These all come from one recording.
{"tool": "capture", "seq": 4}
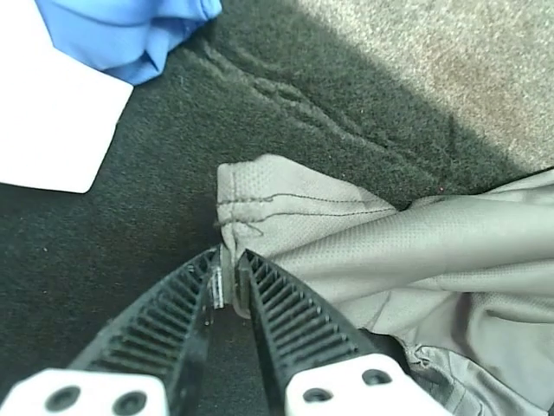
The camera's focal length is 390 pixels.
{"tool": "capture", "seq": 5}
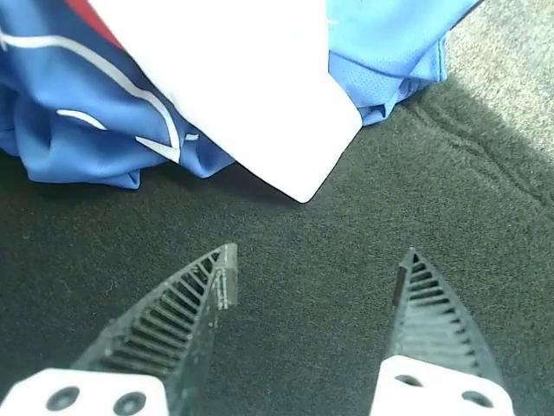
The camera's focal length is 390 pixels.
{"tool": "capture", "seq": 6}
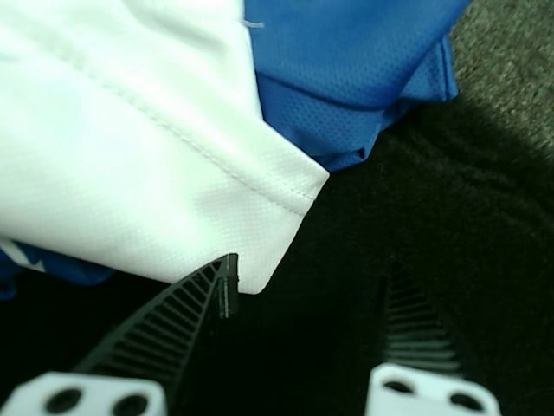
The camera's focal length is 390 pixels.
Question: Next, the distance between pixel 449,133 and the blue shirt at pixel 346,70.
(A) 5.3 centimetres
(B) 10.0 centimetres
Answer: A

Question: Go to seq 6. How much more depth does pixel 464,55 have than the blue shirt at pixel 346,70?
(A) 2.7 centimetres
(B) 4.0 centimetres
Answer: A

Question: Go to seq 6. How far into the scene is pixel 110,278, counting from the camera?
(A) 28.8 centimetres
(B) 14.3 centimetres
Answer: B

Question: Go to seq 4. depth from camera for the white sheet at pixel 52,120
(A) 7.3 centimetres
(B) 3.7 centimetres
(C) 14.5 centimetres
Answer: C

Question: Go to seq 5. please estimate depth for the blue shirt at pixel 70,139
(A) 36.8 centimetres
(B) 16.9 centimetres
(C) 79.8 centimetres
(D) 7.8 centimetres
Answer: B

